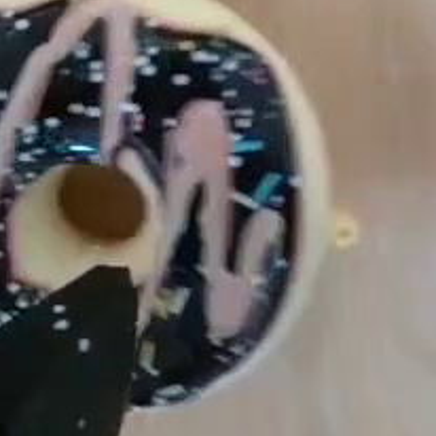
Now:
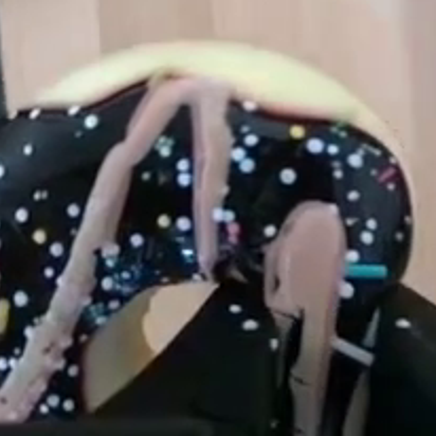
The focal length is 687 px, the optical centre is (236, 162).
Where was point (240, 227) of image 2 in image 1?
moved
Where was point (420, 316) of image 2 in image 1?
on the gripper
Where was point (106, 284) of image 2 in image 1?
moved
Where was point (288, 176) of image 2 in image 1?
moved
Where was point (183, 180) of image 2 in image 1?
moved
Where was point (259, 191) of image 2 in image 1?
moved
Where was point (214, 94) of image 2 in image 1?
moved
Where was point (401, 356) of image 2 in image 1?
on the gripper
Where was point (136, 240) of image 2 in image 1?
moved
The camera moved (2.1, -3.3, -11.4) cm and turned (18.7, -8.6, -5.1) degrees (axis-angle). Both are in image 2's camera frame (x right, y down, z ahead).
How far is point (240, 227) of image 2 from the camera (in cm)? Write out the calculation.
Same point in image 1: it moved, so can't triangulate
Estimated depth ≈ 9.0 cm
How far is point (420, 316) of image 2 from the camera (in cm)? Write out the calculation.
Same point in image 1: it moves with the camera, so can't triangulate
Estimated depth ≈ 8.2 cm
